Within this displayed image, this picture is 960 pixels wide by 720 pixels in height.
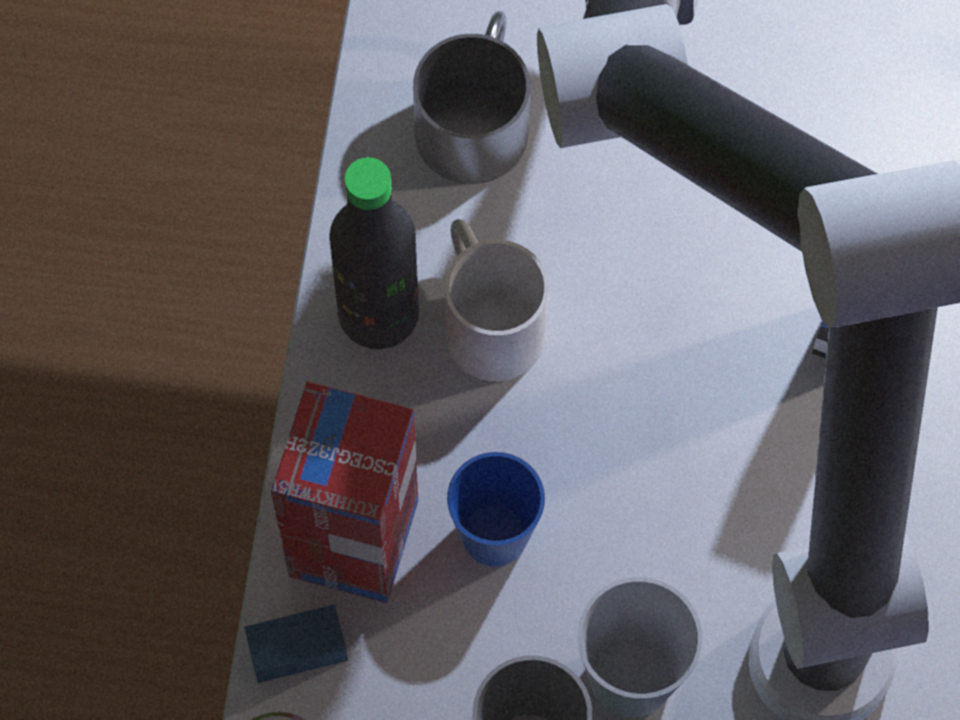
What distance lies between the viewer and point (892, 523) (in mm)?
1658

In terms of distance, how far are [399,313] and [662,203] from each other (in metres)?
0.232

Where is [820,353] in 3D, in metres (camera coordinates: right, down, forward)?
(0.249, -0.005, 2.003)

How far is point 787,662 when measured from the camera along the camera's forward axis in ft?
6.183

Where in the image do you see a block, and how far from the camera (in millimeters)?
[296, 643], 1897 millimeters

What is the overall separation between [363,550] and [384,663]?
125mm

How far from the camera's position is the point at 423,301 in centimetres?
202.4

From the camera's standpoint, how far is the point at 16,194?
3.038 m

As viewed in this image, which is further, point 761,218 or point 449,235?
point 449,235

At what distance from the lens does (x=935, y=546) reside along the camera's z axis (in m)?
1.957

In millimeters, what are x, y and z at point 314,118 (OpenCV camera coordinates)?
(-185, -271, 3074)

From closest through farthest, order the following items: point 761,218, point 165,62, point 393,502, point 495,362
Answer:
point 761,218 → point 393,502 → point 495,362 → point 165,62

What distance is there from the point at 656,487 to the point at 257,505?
3.298ft

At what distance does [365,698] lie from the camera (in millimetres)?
1915

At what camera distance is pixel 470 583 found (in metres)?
1.945

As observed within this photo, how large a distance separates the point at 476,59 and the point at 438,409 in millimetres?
268

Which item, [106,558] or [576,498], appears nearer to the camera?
[576,498]

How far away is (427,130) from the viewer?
200.6 centimetres
